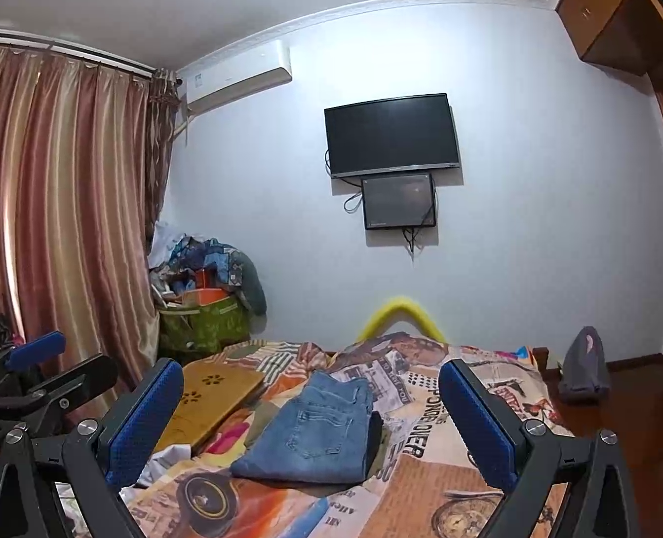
Input: What's the z-distance of the cluttered green bin at (205, 321) from the camera in centimeters? Answer in JSON.
Output: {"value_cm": 166}
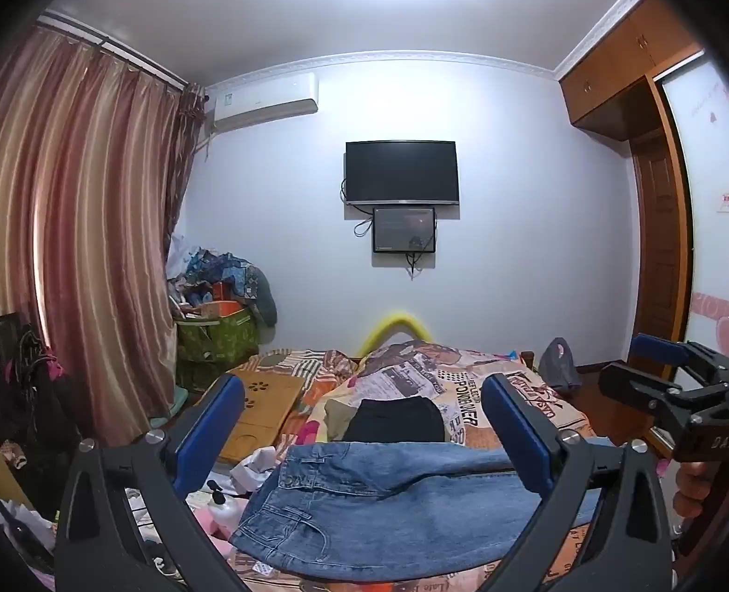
Input: What's the z-distance of the green bin at (218, 339) from the camera in centimeters? Answer in JSON.
Output: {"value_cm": 158}
